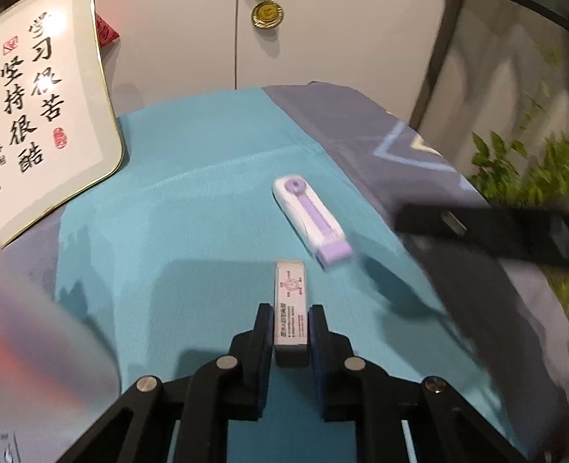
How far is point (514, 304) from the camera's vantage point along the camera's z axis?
0.14m

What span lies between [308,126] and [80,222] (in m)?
0.24

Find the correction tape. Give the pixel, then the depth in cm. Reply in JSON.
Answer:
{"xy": [312, 219], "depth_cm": 16.6}

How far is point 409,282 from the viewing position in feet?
0.52

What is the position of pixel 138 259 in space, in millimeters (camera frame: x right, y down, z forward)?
(-96, 17, 154)

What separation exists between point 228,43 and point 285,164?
15.27 inches

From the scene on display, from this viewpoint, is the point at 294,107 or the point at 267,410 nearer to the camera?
the point at 267,410

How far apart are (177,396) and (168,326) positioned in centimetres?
7.2

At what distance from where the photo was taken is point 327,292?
0.15m

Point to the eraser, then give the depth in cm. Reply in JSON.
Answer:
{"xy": [291, 305], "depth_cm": 11.9}

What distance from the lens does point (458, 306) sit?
14.5cm

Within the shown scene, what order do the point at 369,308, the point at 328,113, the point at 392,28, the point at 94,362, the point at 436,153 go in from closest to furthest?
the point at 94,362 → the point at 369,308 → the point at 436,153 → the point at 328,113 → the point at 392,28

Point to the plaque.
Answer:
[31,108]

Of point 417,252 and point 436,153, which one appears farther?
point 436,153

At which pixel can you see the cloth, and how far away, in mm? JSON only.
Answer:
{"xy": [190, 232], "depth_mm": 170}

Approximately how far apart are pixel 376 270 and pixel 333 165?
0.11 meters

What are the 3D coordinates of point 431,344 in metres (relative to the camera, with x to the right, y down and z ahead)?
(0.087, 0.066, 0.129)

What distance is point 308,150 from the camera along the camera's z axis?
0.792ft

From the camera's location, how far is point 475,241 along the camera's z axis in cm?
8.2

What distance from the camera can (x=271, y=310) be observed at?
0.12m

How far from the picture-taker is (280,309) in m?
0.12
